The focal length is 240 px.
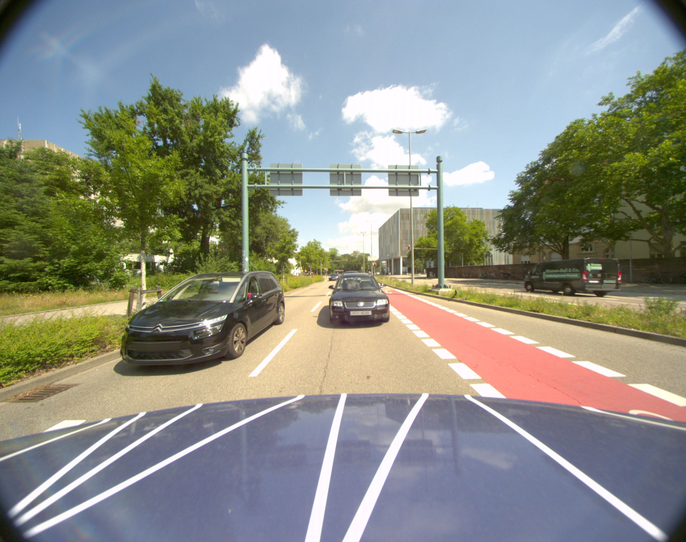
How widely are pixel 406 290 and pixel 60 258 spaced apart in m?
19.8

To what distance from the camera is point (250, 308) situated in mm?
5036

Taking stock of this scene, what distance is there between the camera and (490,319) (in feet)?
24.7

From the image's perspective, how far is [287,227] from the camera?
45.2m

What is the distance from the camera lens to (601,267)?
12822 mm

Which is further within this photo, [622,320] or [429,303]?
[429,303]

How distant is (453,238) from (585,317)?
47865 millimetres

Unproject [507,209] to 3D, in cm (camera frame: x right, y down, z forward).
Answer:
(2103, -821, 3103)

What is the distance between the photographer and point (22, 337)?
4460mm

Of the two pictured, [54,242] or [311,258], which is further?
[311,258]

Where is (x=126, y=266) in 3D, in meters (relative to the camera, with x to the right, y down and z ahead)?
(-13.11, -0.43, 14.49)

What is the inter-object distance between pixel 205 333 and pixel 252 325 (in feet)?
4.30

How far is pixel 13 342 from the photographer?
379 centimetres

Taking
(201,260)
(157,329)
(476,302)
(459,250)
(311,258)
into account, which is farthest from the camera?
(459,250)

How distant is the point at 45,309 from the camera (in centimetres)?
927

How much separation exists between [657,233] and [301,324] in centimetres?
3464

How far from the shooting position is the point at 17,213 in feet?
39.3

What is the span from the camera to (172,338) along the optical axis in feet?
11.9

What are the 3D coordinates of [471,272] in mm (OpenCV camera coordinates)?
(23095, -147, 43650)

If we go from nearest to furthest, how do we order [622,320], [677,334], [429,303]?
[677,334], [622,320], [429,303]

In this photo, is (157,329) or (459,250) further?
(459,250)

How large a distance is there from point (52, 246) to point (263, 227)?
79.0ft

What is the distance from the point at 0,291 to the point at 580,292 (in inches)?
1140
